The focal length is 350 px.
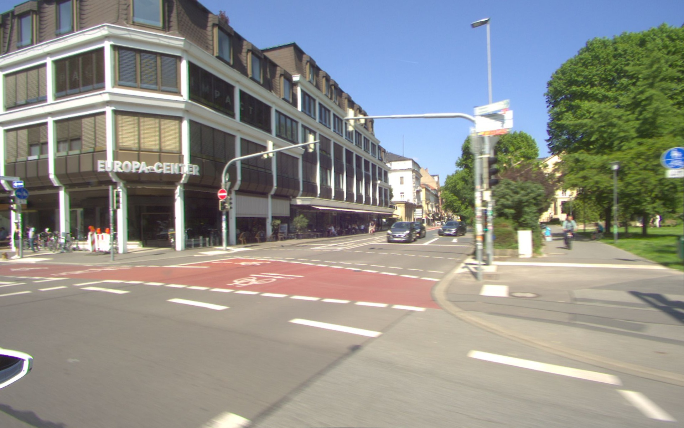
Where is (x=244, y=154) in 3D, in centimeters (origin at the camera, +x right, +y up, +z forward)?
(-703, 451, 2498)

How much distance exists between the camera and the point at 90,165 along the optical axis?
19.0 metres

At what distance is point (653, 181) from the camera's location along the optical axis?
19.4 m

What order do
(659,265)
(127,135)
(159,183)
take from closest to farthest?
(659,265), (127,135), (159,183)

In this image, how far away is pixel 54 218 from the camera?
2724 cm

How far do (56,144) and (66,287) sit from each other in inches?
647

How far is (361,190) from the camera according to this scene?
51.6 meters

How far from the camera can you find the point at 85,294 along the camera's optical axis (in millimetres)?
7366

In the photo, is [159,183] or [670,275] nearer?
[670,275]

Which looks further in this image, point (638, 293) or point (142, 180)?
point (142, 180)

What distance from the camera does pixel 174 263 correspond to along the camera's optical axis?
13.9 meters

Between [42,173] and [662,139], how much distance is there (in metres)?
41.3

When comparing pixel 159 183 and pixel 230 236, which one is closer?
pixel 159 183

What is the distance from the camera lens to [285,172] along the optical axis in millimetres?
30376

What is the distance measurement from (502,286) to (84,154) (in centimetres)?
2159

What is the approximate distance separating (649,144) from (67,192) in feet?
114

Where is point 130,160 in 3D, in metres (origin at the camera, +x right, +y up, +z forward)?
(-11.22, 3.06, 18.54)

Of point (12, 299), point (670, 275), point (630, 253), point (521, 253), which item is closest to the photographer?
point (12, 299)

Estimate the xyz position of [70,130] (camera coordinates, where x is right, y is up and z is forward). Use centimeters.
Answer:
(-1533, 487, 1973)

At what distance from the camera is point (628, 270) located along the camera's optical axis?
10.4 meters

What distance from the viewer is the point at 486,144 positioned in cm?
1231

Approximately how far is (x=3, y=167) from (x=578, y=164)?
38962 millimetres

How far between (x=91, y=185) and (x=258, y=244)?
33.9ft
